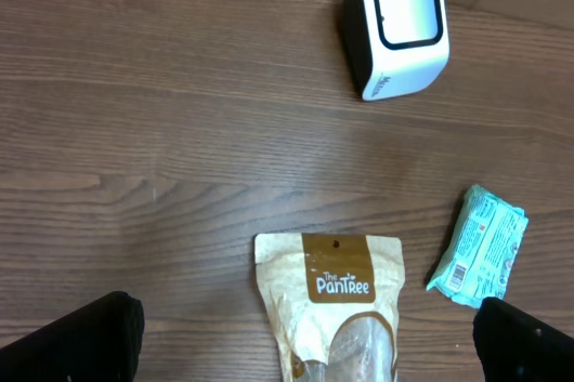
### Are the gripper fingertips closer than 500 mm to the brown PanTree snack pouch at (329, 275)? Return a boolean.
True

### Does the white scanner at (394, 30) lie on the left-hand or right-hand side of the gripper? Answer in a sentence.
Horizontally, the white scanner at (394, 30) is offset from the gripper to the right.

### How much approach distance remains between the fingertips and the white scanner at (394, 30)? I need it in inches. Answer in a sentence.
The axial distance from the jaws to the white scanner at (394, 30) is 11.4 in.

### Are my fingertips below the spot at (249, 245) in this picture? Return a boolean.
True.

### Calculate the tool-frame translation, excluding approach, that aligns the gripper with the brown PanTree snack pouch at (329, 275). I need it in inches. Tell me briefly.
It's 0.8 in to the right and 5.4 in down.

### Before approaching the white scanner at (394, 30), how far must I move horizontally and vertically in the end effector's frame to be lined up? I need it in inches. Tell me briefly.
You'd move 3.3 in to the right and 2.4 in up.

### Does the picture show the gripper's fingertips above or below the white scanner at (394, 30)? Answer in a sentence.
The gripper's fingertips appear below the white scanner at (394, 30) in the picture.

